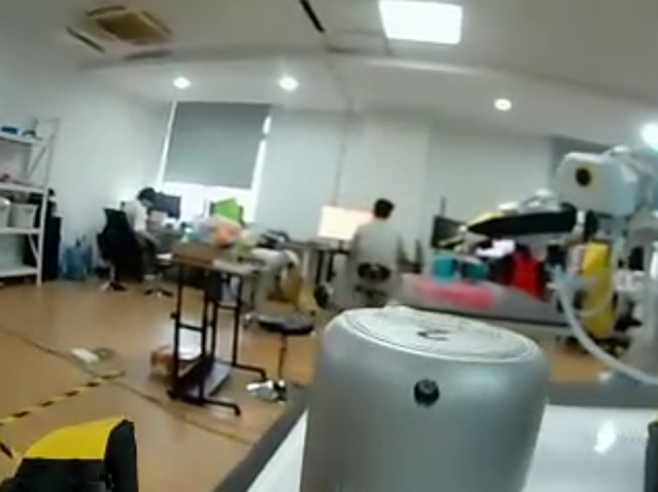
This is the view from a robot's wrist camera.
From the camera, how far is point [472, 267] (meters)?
1.86

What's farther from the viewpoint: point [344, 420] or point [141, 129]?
point [141, 129]

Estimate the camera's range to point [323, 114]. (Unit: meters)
4.87

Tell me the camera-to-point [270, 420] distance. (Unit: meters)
2.09

